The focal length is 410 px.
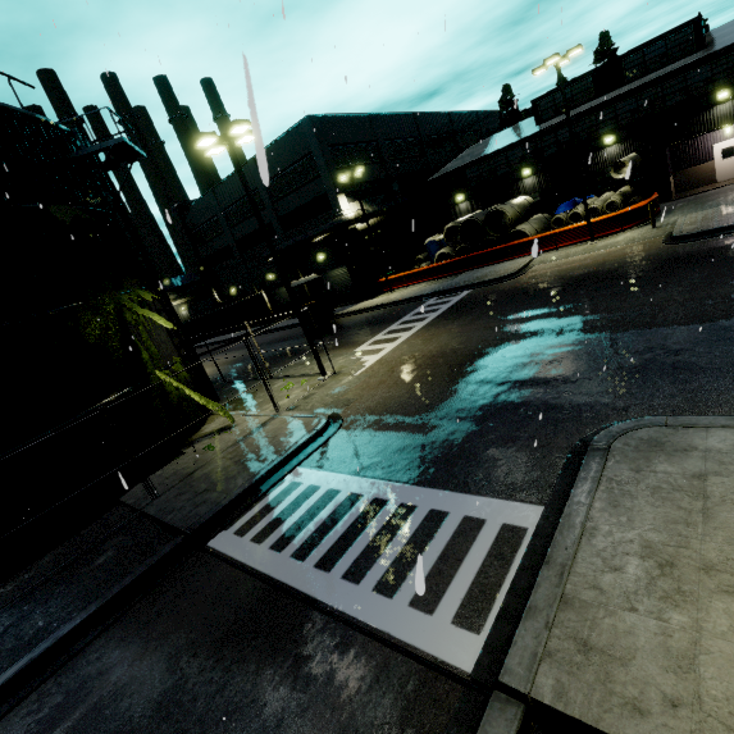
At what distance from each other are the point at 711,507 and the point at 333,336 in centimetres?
2261

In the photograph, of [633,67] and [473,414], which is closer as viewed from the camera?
[473,414]

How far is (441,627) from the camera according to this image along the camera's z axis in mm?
5396

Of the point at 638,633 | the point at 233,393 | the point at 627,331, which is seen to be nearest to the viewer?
the point at 638,633

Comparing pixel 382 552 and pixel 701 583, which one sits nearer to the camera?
pixel 701 583

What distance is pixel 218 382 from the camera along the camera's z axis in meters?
25.4

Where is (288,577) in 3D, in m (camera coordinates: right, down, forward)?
(-1.38, 3.69, 7.29)

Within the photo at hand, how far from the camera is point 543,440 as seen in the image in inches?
328

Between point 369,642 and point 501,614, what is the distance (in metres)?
1.80

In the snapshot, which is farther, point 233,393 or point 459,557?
point 233,393

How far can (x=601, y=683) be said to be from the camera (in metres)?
3.98

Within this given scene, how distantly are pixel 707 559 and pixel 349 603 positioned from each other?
184 inches

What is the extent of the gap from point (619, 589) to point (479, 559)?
1906 millimetres

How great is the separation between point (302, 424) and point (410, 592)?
770 cm

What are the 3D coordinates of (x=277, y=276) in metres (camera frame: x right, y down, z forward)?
(-9.37, -9.52, 42.59)

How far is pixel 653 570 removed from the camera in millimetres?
4801

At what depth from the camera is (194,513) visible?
10.2 m

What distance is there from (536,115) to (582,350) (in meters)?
30.8

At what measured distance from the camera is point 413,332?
2019 centimetres

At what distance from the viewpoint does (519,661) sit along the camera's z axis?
440 centimetres

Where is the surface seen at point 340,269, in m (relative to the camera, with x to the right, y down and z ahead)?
(-2.49, -8.96, 37.44)

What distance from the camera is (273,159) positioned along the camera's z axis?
35915 mm

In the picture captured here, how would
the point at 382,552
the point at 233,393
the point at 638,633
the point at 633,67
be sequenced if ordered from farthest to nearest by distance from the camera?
the point at 633,67 → the point at 233,393 → the point at 382,552 → the point at 638,633
